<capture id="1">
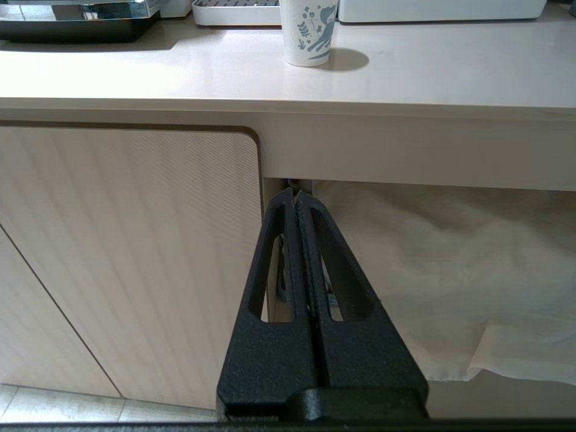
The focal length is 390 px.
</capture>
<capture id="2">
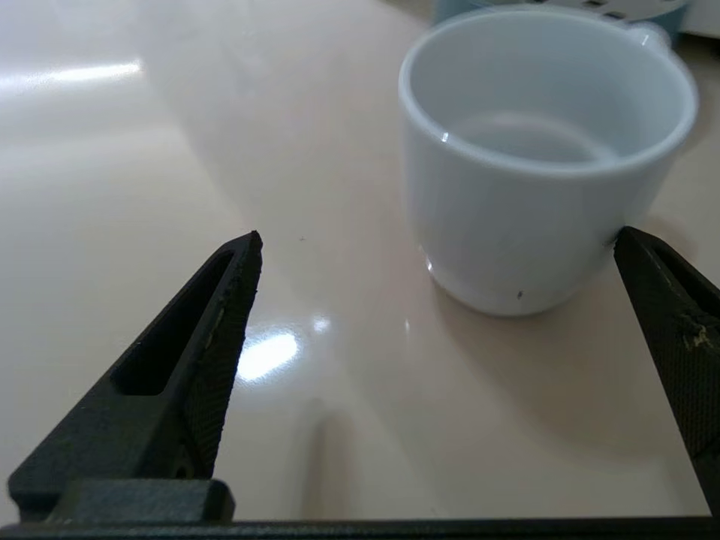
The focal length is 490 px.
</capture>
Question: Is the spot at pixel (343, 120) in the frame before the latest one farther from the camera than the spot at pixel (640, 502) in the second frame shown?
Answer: yes

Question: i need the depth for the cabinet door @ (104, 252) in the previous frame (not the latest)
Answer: roughly 583 mm

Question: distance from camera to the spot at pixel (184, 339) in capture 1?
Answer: roughly 744 mm

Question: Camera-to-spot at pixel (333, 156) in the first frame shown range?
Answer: roughly 451 mm

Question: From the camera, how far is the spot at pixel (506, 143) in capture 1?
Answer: roughly 420 mm

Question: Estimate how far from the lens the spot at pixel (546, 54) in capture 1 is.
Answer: roughly 485 mm

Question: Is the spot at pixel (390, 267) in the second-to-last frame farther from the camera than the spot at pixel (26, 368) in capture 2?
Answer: yes

